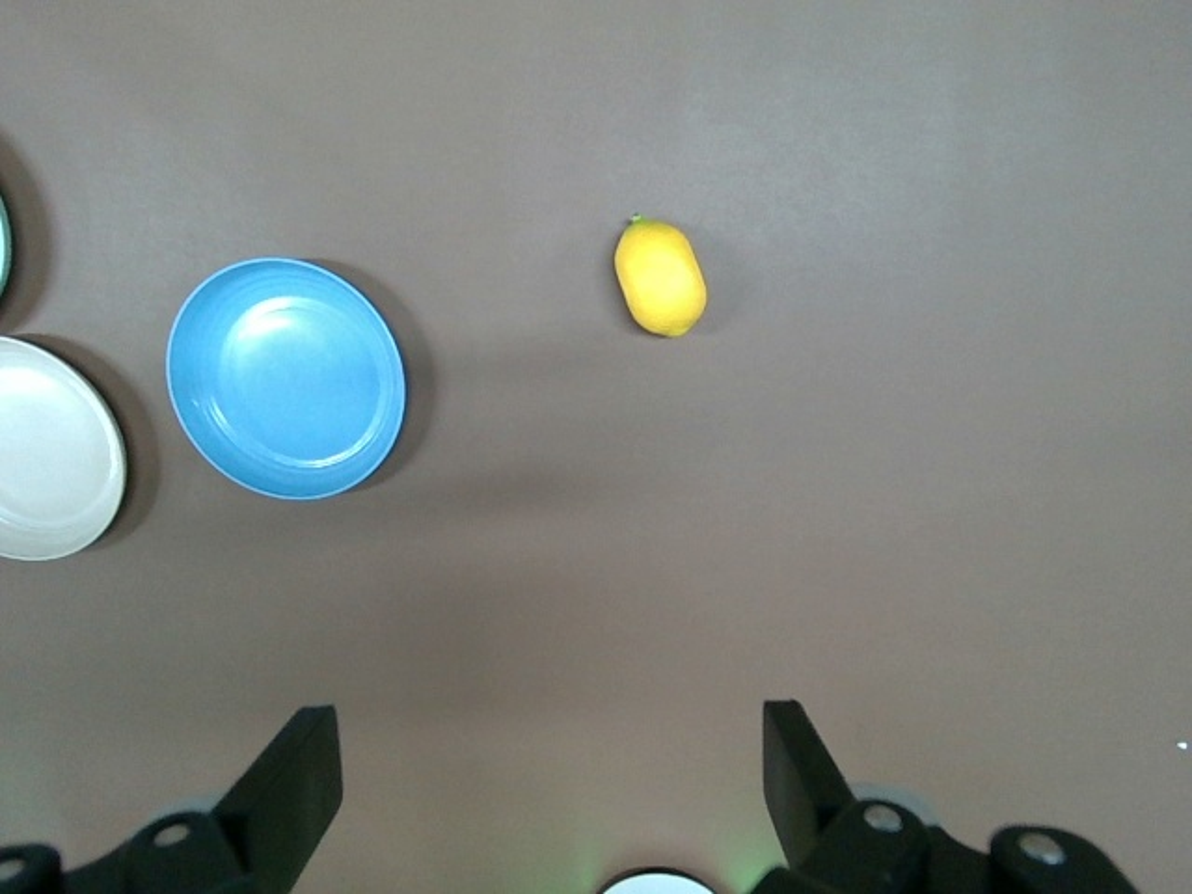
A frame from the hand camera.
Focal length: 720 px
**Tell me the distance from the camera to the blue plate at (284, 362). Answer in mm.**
591 mm

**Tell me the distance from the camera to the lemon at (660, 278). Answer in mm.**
509 mm

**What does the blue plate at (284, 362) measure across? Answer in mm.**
194 mm

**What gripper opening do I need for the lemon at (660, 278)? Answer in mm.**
55 mm

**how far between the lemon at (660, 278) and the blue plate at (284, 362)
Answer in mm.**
318 mm

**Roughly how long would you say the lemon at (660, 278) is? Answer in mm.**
93 mm

